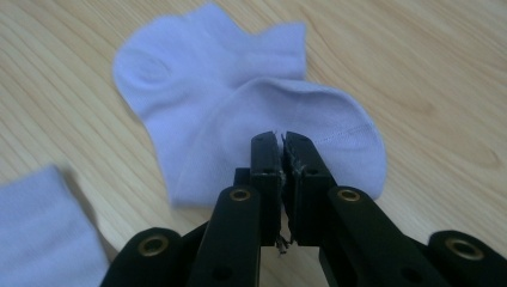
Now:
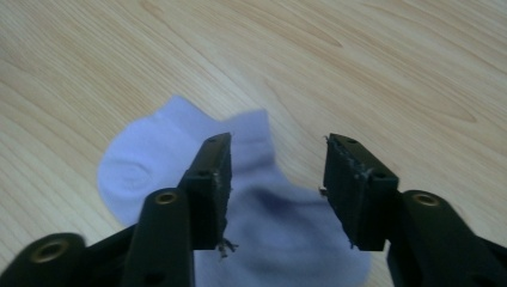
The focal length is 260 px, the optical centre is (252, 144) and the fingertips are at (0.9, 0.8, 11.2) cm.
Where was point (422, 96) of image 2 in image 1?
[463, 43]
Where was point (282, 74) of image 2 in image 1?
[320, 4]
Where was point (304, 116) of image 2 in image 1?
[339, 47]
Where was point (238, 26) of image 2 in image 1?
out of view
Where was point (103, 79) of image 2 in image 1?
out of view
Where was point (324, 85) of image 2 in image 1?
[362, 21]
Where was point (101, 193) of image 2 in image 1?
[116, 86]
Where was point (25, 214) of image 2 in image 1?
[37, 107]
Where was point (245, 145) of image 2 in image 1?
[276, 56]
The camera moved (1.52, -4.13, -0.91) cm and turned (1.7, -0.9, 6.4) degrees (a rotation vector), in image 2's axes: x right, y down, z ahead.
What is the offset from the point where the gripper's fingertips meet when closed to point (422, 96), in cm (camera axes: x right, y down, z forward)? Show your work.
Same point in image 1: (463, 43)
Lens distortion: small
Corrected for the turn = (463, 43) rotated by (-1.7, 0.9, -6.4) degrees = (455, 28)
Disparity in y = 28 - 96 = -68 px
Pixels from centre = 28 - 144 = -116 px
Depth = (focal length * move down - pixels from centre * move ahead) / disparity = (260 * (-4.13) - (-116) * (-0.91)) / (-68) = (-1073.8 - 105.56) / (-68) = -1179.36 / (-68) = 17.3 cm
Right of the camera = (x - centre x) * depth / focal length = (422 - 252) * 17.3 / 260 = 11.3 cm
Down from the camera = (y - centre y) * depth / focal length = (96 - 144) * 17.3 / 260 = -3.2 cm
Offset = (right, down, depth) - fingertips = (11.3, -3.2, 17.3) - (0.9, 0.8, 11.2) = (10.4, -4.0, 6.1) cm
Between the fingers? no
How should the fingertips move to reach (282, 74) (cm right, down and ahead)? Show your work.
Same point in image 1: (320, 4)
Lens distortion: small
Corrected for the turn = (320, 4) rotated by (-1.7, 0.9, -6.4) degrees = (308, 6)
Disparity in y = 6 - 74 = -68 px
Pixels from centre = 6 - 144 = -138 px
Depth = (focal length * move down - pixels from centre * move ahead) / disparity = (260 * (-4.13) - (-138) * (-0.91)) / (-68) = (-1073.8 - 125.58) / (-68) = -1199.38 / (-68) = 17.6 cm
Right of the camera = (x - centre x) * depth / focal length = (282 - 252) * 17.6 / 260 = 2.0 cm
Down from the camera = (y - centre y) * depth / focal length = (74 - 144) * 17.6 / 260 = -4.7 cm
Offset = (right, down, depth) - fingertips = (2.0, -4.7, 17.6) - (0.9, 0.8, 11.2) = (1.1, -5.5, 6.4) cm
Between the fingers? no
